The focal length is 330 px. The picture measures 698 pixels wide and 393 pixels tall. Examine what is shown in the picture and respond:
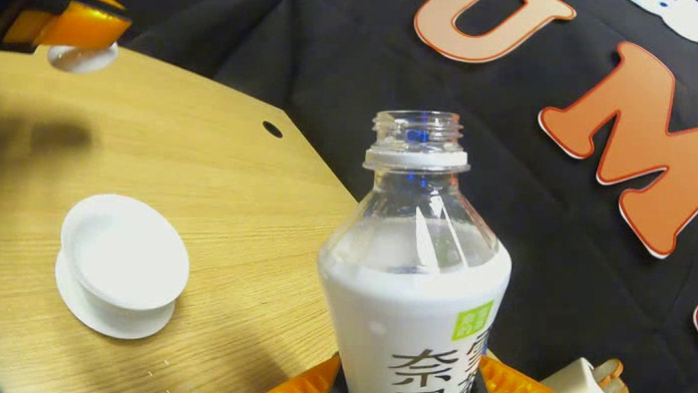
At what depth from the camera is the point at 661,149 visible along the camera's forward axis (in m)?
0.36

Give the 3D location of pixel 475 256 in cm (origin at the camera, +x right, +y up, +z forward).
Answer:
(3.3, -1.8, 7.8)

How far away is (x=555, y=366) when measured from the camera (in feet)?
1.46

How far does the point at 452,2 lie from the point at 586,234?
636 mm

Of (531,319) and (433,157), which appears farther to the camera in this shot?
(531,319)

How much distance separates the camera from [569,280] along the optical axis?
1.476ft

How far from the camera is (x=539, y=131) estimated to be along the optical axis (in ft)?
1.62

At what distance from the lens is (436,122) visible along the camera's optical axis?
0.278 feet

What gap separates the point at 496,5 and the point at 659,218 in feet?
1.99

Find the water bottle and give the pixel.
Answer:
(414, 288)

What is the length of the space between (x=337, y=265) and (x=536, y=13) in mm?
742

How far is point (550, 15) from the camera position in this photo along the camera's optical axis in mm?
483

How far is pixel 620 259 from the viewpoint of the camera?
39.7cm

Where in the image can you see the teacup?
(123, 250)

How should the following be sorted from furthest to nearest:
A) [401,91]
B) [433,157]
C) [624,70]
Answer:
[401,91] → [624,70] → [433,157]

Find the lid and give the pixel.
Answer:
[82, 59]

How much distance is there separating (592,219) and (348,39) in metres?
0.71

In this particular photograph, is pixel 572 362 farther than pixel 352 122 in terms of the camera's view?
No

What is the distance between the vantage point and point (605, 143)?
0.42m

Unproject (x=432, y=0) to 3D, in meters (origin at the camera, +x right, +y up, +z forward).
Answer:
(0.168, 0.530, 0.610)
